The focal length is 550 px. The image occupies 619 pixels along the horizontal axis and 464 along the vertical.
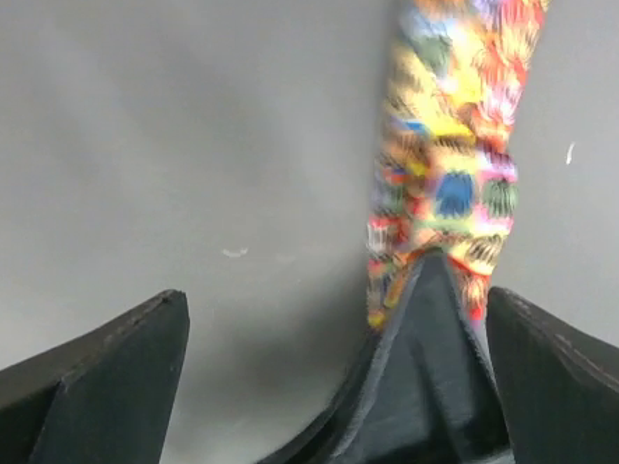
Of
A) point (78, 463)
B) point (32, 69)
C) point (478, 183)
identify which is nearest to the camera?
point (78, 463)

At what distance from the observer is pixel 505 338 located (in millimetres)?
130

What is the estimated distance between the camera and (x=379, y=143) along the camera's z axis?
22.7 cm

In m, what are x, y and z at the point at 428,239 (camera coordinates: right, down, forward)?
(0.049, 0.003, 0.225)

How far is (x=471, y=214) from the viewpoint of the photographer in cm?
22.5

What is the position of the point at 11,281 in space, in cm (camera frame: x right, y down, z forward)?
(-12.0, 2.0, 22.4)

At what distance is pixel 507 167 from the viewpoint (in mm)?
228

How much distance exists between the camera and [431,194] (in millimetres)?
220

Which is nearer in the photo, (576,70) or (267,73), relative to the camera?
(267,73)

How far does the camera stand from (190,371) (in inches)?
10.09

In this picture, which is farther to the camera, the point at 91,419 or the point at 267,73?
the point at 267,73

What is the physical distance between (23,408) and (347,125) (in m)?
0.17

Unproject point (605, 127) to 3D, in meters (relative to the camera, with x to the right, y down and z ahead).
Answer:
(0.135, -0.047, 0.242)

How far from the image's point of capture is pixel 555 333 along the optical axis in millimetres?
106

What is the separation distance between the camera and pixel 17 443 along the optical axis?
7.4cm

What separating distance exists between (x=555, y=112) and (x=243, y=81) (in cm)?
13.6

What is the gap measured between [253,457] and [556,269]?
0.600 ft

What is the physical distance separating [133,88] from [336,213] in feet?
0.31

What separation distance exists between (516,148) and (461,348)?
0.09 metres

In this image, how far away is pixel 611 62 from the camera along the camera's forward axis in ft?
0.75

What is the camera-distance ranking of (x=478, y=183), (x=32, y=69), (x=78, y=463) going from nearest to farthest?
(x=78, y=463) → (x=32, y=69) → (x=478, y=183)

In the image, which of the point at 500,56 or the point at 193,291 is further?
the point at 193,291

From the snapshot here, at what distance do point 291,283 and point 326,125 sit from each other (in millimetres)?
73
